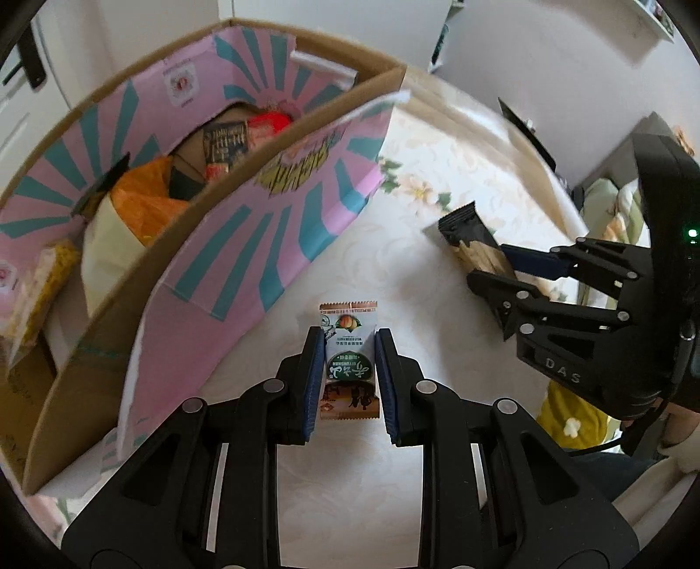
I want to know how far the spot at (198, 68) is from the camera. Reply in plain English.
147 millimetres, roughly.
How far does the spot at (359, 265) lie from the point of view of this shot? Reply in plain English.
178 millimetres, roughly.
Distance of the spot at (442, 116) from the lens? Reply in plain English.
Depth: 231 millimetres.
